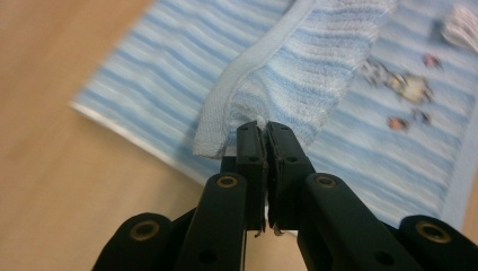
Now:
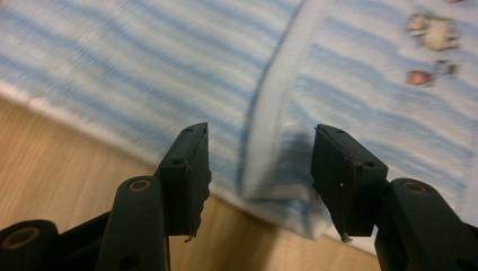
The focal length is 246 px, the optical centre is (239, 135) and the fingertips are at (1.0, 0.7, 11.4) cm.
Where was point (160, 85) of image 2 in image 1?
[189, 115]
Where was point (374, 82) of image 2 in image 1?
[357, 124]
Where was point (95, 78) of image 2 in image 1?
[147, 109]
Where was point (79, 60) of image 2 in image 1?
[139, 96]
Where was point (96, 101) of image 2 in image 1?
[146, 123]
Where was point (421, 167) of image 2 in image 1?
[396, 196]
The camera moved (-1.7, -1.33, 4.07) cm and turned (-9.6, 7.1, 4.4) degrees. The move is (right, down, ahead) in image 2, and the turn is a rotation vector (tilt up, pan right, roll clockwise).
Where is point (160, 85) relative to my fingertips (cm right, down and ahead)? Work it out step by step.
In image 1: (189, 115)
Lens distortion: small
Without the rotation = (189, 115) rotated by (9.6, -7.1, -4.4) degrees = (151, 76)
Disparity in x = 151 - 160 = -9 px, too small to triangulate
Estimated depth ≈ 13.3 cm
Right of the camera = (x - centre x) * depth / focal length = (160 - 239) * 13.3 / 246 = -4.3 cm
Down from the camera = (y - centre y) * depth / focal length = (85 - 135) * 13.3 / 246 = -2.7 cm
Offset = (right, down, depth) - fingertips = (-4.3, -2.7, 13.3) - (1.0, 0.7, 11.4) = (-5.3, -3.4, 1.9) cm
Between the fingers? no
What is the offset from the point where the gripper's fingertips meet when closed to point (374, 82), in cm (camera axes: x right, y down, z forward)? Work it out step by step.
In image 1: (357, 124)
Lens distortion: small
Without the rotation = (357, 124) rotated by (9.6, -7.1, -4.4) degrees = (321, 76)
Disparity in x = 321 - 374 = -53 px
Pixels from centre = 321 - 239 = 82 px
Depth = (focal length * move right - pixels from centre * move ahead) / disparity = (246 * (-1.7) - 82 * 4.07) / (-53) = (-418.2 - 333.74) / (-53) = -751.94 / (-53) = 14.2 cm
Right of the camera = (x - centre x) * depth / focal length = (374 - 239) * 14.2 / 246 = 7.8 cm
Down from the camera = (y - centre y) * depth / focal length = (82 - 135) * 14.2 / 246 = -3.1 cm
Offset = (right, down, depth) - fingertips = (7.8, -3.1, 14.2) - (1.0, 0.7, 11.4) = (6.8, -3.8, 2.8) cm
Between the fingers? no
